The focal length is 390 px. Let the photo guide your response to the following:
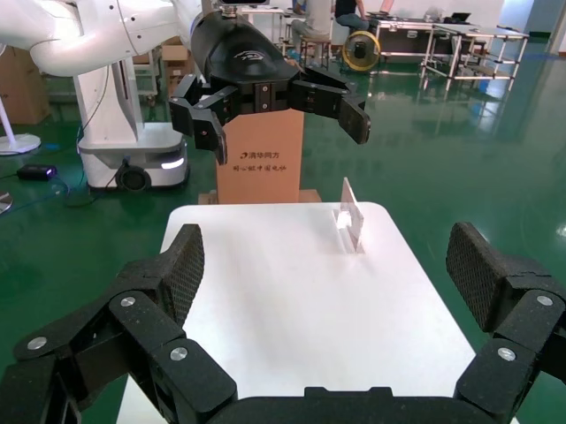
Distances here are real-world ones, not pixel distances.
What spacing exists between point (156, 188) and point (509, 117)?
3453 mm

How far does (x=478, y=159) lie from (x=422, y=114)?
109.4cm

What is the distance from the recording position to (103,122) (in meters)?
2.44

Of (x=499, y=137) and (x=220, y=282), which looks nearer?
(x=220, y=282)

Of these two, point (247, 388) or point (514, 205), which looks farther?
point (514, 205)

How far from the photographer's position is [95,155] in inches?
98.22

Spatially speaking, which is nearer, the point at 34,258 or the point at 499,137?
the point at 34,258

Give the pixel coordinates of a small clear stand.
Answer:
[350, 217]

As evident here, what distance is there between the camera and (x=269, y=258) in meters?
0.87

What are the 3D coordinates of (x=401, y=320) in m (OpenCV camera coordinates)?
(0.224, 0.204, 0.711)

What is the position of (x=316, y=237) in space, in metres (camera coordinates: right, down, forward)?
(0.081, 0.061, 0.928)

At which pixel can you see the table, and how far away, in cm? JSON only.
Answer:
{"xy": [296, 292], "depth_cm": 77.7}

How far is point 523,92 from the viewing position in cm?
443.2

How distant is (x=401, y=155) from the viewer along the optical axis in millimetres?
3193

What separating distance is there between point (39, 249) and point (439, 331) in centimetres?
214.8

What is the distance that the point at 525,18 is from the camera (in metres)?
5.82

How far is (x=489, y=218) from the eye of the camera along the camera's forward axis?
2408 mm

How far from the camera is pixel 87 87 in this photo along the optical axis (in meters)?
2.31

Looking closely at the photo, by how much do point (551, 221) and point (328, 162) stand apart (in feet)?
5.33
